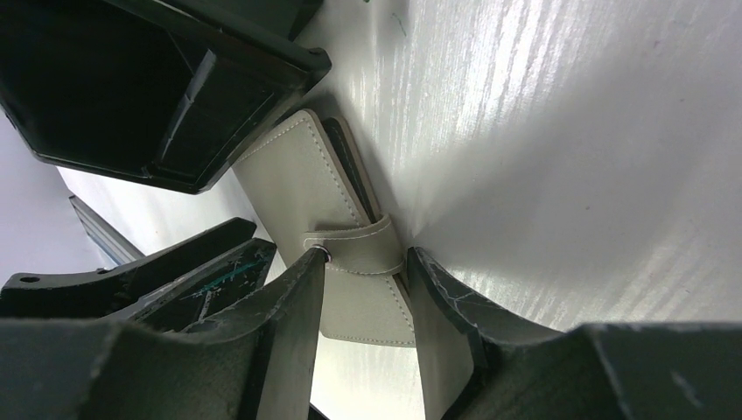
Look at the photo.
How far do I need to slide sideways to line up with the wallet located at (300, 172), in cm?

2.6 centimetres to the left.

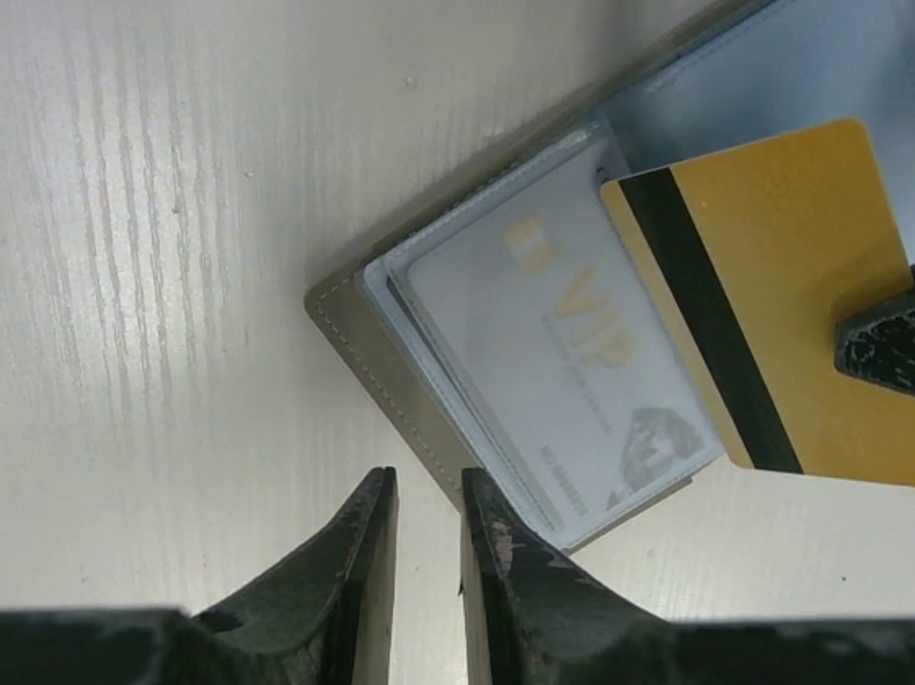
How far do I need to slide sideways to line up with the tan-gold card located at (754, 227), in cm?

6.1 centimetres to the right.

